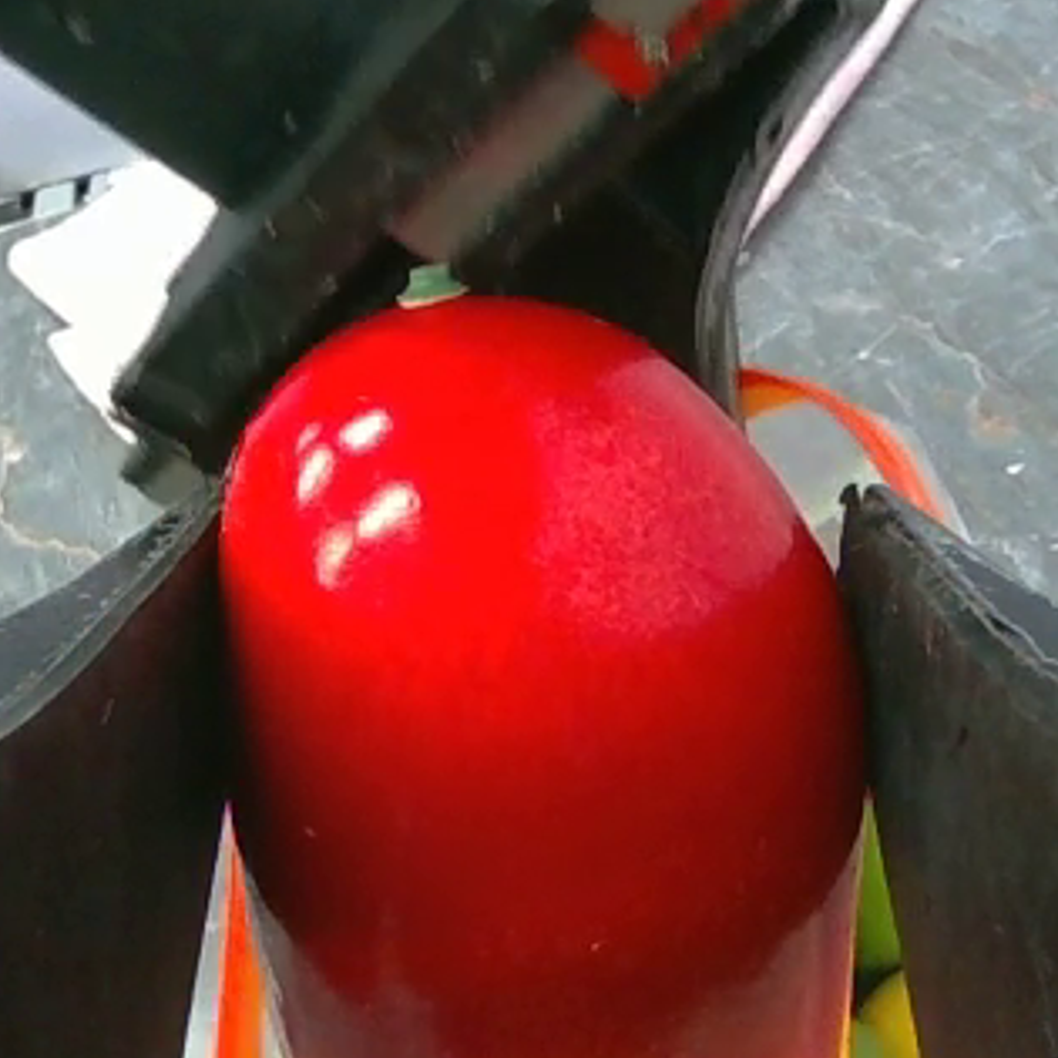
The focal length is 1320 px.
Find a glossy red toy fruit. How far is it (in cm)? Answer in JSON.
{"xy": [549, 670], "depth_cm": 11.0}
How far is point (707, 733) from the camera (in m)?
0.112
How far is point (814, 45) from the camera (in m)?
0.124
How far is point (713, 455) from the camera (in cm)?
12.5
